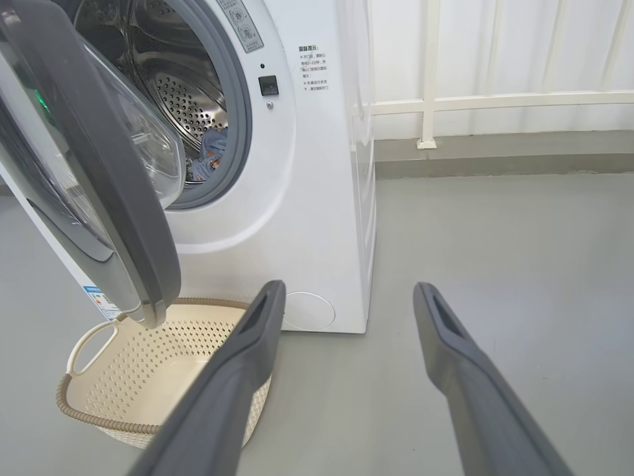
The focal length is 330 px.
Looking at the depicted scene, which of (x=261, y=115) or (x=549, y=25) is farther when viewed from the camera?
(x=549, y=25)

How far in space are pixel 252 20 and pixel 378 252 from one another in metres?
0.605

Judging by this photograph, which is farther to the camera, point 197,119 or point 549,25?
point 549,25

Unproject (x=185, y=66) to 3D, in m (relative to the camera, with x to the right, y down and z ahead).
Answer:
(-0.274, -0.358, 0.688)

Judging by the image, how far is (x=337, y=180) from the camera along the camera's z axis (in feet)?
1.426

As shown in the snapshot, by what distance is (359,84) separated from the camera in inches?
18.97

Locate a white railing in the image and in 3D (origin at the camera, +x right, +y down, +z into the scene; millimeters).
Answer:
(511,99), at (682, -486, 1085)

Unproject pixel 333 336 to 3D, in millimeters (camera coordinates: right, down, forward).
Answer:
(34, 192, 634)

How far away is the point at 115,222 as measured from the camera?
0.207 meters

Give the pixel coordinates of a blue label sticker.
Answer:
(101, 302)

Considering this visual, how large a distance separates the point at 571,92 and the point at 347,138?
1.151 metres

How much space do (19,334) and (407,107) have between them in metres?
1.276

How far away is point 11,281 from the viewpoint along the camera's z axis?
97.1 centimetres

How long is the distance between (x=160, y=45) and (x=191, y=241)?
1.429ft

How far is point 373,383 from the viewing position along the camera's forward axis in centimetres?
53.8

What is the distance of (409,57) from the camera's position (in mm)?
1075

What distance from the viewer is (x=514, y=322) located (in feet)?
1.952

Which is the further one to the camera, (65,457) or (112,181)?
(65,457)

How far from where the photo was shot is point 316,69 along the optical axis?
0.361 meters
